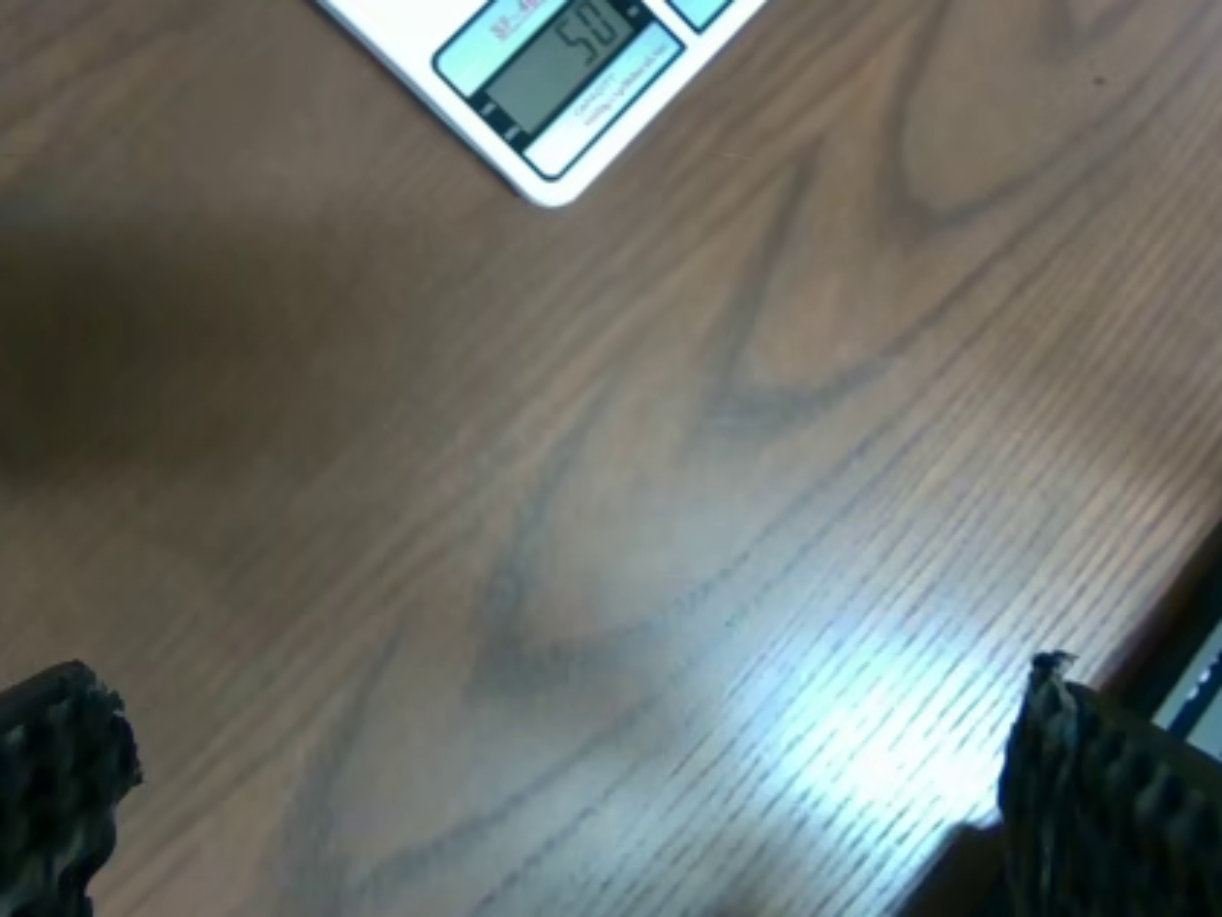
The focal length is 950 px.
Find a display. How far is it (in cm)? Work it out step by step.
Location: (584, 36)
Edges: (507, 115), (613, 8)
Apparent size = √((613 - 507)² + (115 - 8)²) = 151 px
Actual size ≈ 5.1 cm
Depth = focal length · actual size / apparent size = 950 · 5.1 / 151 = 32.1 cm
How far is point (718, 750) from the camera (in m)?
0.305
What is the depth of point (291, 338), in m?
0.302
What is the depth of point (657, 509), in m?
0.312
